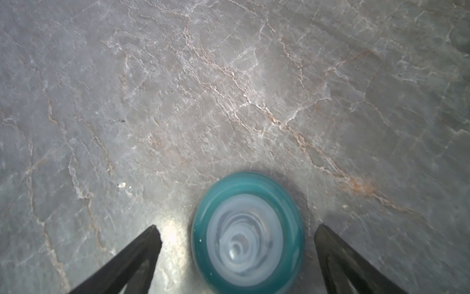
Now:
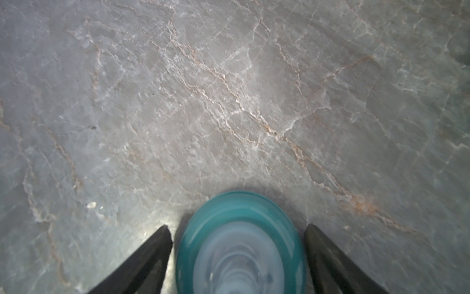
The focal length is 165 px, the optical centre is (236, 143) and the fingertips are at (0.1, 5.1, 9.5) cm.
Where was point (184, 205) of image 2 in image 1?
[199, 185]
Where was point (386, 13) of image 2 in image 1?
[387, 8]
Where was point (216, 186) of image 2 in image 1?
[226, 169]
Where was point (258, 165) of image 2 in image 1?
[264, 151]
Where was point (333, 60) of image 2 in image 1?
[333, 55]
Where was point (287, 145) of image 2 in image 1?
[290, 133]
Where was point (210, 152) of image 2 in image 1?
[221, 140]
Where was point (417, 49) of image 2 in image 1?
[418, 41]
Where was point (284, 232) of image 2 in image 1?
[287, 209]
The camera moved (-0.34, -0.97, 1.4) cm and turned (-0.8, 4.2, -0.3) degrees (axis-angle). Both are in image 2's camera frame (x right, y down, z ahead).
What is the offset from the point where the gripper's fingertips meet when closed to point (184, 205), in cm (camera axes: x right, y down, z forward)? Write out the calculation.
Same point in image 1: (199, 185)
Lens distortion: small
Corrected for the turn = (199, 185) rotated by (0.8, -4.2, 0.3) degrees = (186, 183)
Disparity in y = 183 - 205 = -22 px
Pixels from centre = 183 - 143 = 40 px
Depth = (focal length * move down - pixels from centre * move ahead) / disparity = (165 * (-0.97) - 40 * 1.4) / (-22) = (-160.05 - 56) / (-22) = -216.05 / (-22) = 9.8 cm
Right of the camera ≈ -3.1 cm
Down from the camera ≈ 3.5 cm
Offset = (right, down, depth) - fingertips = (-3.1, 3.5, 9.8) - (0.1, 5.1, 9.5) = (-3.2, -1.6, 0.3) cm
Between the fingers? maybe
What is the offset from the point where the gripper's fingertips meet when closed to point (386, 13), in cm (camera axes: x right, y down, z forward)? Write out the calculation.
Same point in image 1: (387, 8)
Lens distortion: small
Corrected for the turn = (387, 8) rotated by (0.8, -4.2, 0.3) degrees = (368, 13)
Disparity in x = 368 - 386 = -18 px
Pixels from centre = 368 - 236 = 132 px
Depth = (focal length * move right - pixels from centre * move ahead) / disparity = (165 * (-0.34) - 132 * 1.4) / (-18) = (-56.1 - 184.8) / (-18) = -240.9 / (-18) = 13.4 cm
Right of the camera ≈ 12.3 cm
Down from the camera ≈ -9.9 cm
Offset = (right, down, depth) - fingertips = (12.3, -9.9, 13.4) - (0.1, 5.1, 9.5) = (12.2, -15.0, 3.9) cm
Between the fingers? no
